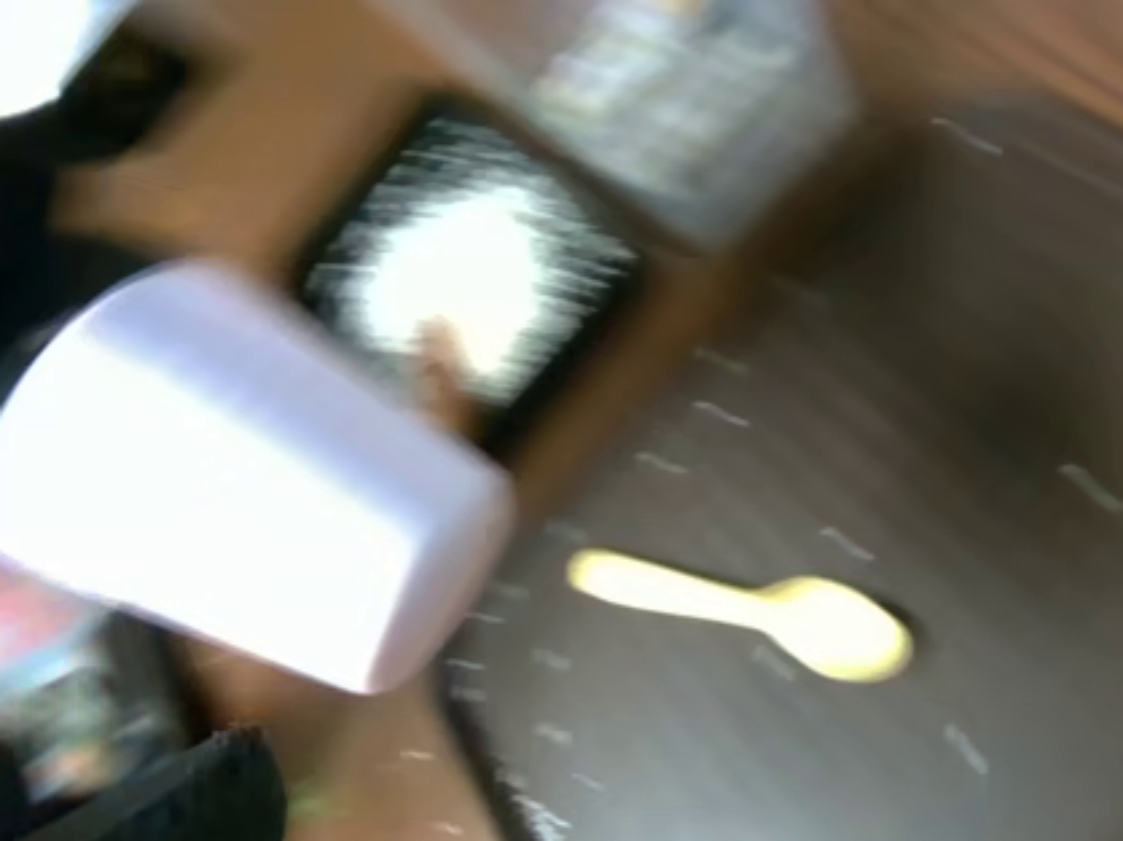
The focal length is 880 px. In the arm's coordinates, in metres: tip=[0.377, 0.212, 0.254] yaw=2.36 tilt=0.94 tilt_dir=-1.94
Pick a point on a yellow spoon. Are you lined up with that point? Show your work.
Yellow spoon: pixel (823, 619)
Where the gripper would land if lowered straight down: (1055, 838)
Gap right in the image ≈ -0.077 m
Gap up in the image ≈ 0.085 m
Image right, in the arm's axes = (cos(yaw), sin(yaw)) = (cos(2.36), sin(2.36)) = (-0.710, 0.704)
Image up, in the arm's axes = (-sin(yaw), cos(yaw)) = (-0.704, -0.710)
Move = gap right × image right + gap up × image up = -0.077 × (-0.710, 0.704) + 0.085 × (-0.704, -0.710) = (-0.005, -0.115) m
Target = tip + move = (0.377, 0.212) + (-0.005, -0.115) = (0.372, 0.097) m
Distance to move = √((-0.005)² + (-0.115)²) = 0.115 m
Lined up (within 0.02 m)? 0.115 ≥ 0.02, so no
